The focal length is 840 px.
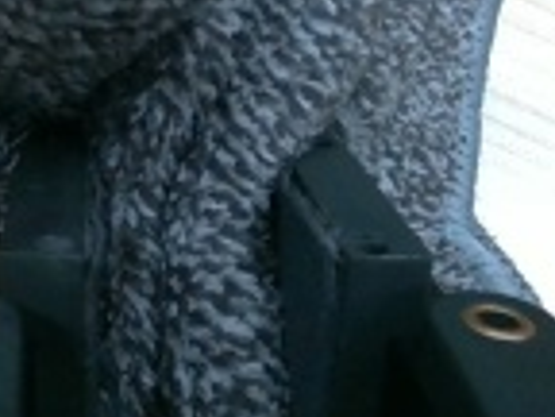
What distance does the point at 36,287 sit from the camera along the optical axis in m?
0.071

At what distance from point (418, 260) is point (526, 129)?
161 mm

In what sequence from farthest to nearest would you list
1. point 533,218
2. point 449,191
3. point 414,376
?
point 533,218, point 449,191, point 414,376

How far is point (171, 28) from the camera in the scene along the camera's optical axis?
0.283 feet

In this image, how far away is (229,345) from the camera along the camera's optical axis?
86 mm

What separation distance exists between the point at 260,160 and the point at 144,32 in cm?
1.8

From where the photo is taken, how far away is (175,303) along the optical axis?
0.281ft

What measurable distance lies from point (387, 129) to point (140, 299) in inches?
1.95

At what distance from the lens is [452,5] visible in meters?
0.136

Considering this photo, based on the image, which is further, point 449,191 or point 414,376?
point 449,191

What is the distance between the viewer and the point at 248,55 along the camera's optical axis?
89 millimetres

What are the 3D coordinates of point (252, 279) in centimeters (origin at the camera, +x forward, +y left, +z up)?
(8.8, 0.3, -0.7)

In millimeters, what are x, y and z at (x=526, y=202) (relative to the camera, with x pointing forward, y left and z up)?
(220, -58, 2)

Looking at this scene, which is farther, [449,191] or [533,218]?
[533,218]

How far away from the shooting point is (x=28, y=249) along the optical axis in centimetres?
7.0

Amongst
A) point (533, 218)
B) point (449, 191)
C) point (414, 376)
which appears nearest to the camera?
point (414, 376)

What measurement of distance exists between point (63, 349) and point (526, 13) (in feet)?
0.656

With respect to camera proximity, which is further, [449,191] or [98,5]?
[449,191]

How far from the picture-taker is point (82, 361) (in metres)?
0.073

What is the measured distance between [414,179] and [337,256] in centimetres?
4.8

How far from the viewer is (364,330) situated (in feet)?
0.255

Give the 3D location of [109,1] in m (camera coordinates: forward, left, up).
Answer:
(0.077, 0.016, 0.019)
